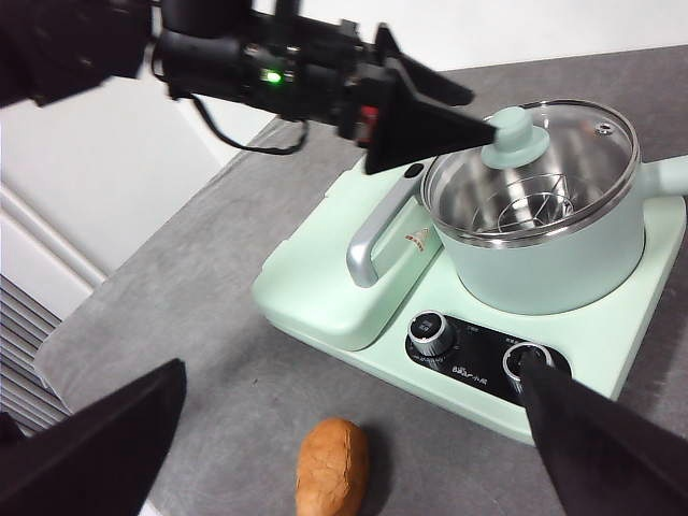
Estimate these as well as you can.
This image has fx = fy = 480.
In the wrist camera view, aligning the jaws with the potato located at (332, 467) takes a move of 1.6cm to the left and 22.0cm down.
For the fingertips to be even with the potato located at (332, 467), the arm must advance 19.2cm.
